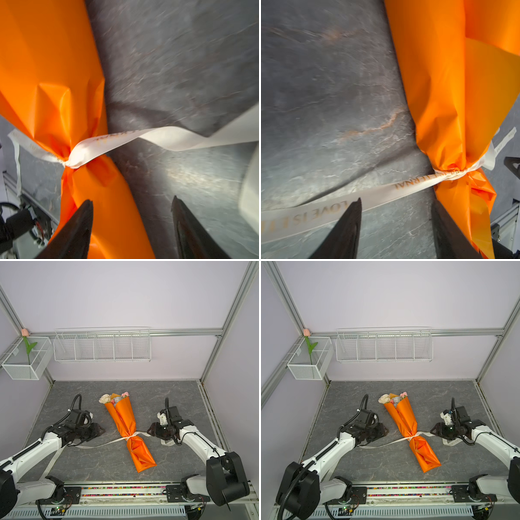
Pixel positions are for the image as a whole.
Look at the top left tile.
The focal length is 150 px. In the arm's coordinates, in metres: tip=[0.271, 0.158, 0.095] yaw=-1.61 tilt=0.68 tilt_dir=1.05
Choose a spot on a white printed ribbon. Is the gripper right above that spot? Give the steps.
White printed ribbon: at (77, 154)
Spot straight below the gripper: (174, 162)
Offset right in the image ~ -0.087 m
Offset up in the image ~ 0.007 m
Image right, in the arm's axes = (cos(yaw), sin(yaw)) = (cos(-1.61), sin(-1.61)) = (-0.039, -0.999)
Image up, in the arm's axes = (-sin(yaw), cos(yaw)) = (0.999, -0.039)
Move = offset right * image right + offset up * image up = -0.087 * (-0.039, -0.999) + 0.007 * (0.999, -0.039) = (0.010, 0.087) m
Target = tip + move = (0.271, 0.158) + (0.010, 0.087) = (0.281, 0.245) m
Length of the move = sqrt(0.010**2 + 0.087**2) = 0.088 m
Lined up (within 0.02 m)? 0.088 >= 0.02, so no
